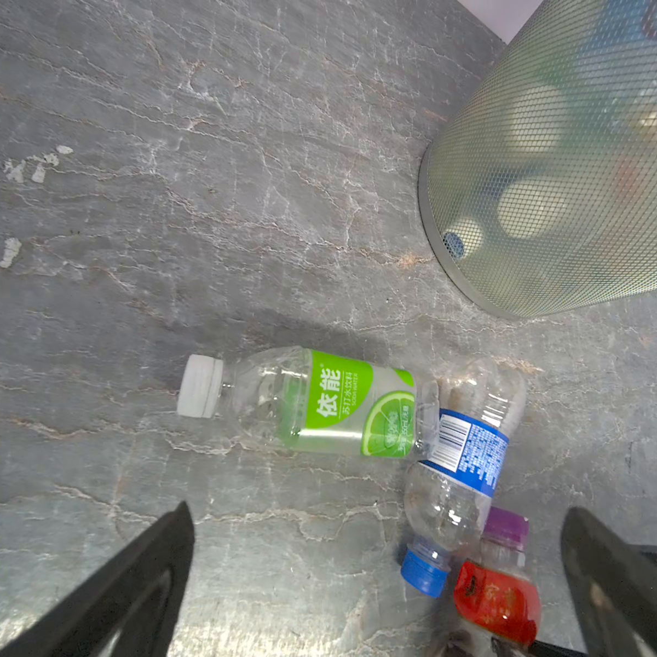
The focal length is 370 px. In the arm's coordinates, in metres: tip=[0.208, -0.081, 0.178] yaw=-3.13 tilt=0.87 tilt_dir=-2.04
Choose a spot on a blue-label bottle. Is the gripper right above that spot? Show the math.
Blue-label bottle: at (466, 455)
Where the gripper would land: (235, 478)
Offset right in the image ≈ 0.143 m
Offset up in the image ≈ 0.010 m
Image right, in the arm's axes = (cos(yaw), sin(yaw)) = (cos(-3.13), sin(-3.13)) = (-1.000, -0.012)
Image up, in the arm's axes = (-sin(yaw), cos(yaw)) = (0.012, -1.000)
Move = offset right × image right + offset up × image up = 0.143 × (-1.000, -0.012) + 0.010 × (0.012, -1.000) = (-0.143, -0.012) m
Target = tip + move = (0.208, -0.081) + (-0.143, -0.012) = (0.065, -0.093) m
Length of the move = √((-0.143)² + (-0.012)²) = 0.144 m
Lined up (within 0.02 m)? 0.144 ≥ 0.02, so no
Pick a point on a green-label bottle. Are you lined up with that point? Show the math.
Green-label bottle: at (324, 403)
Where the gripper would land: (235, 478)
Offset right in the image ≈ 0.035 m
Offset up in the image ≈ 0.041 m
Image right, in the arm's axes = (cos(yaw), sin(yaw)) = (cos(-3.13), sin(-3.13)) = (-1.000, -0.012)
Image up, in the arm's axes = (-sin(yaw), cos(yaw)) = (0.012, -1.000)
Move = offset right × image right + offset up × image up = 0.035 × (-1.000, -0.012) + 0.041 × (0.012, -1.000) = (-0.035, -0.041) m
Target = tip + move = (0.208, -0.081) + (-0.035, -0.041) = (0.173, -0.122) m
Length of the move = √((-0.035)² + (-0.041)²) = 0.054 m
Lined up (within 0.02 m)? 0.054 ≥ 0.02, so no
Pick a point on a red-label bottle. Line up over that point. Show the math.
Red-label bottle: at (497, 597)
Where the gripper would land: (235, 478)
Offset right in the image ≈ 0.168 m
Offset up in the image ≈ -0.077 m
Image right, in the arm's axes = (cos(yaw), sin(yaw)) = (cos(-3.13), sin(-3.13)) = (-1.000, -0.012)
Image up, in the arm's axes = (-sin(yaw), cos(yaw)) = (0.012, -1.000)
Move = offset right × image right + offset up × image up = 0.168 × (-1.000, -0.012) + (-0.077) × (0.012, -1.000) = (-0.169, 0.075) m
Target = tip + move = (0.208, -0.081) + (-0.169, 0.075) = (0.039, -0.006) m
Length of the move = √((-0.169)² + 0.075²) = 0.185 m
Lined up already (within 0.02 m)? 0.185 ≥ 0.02, so no
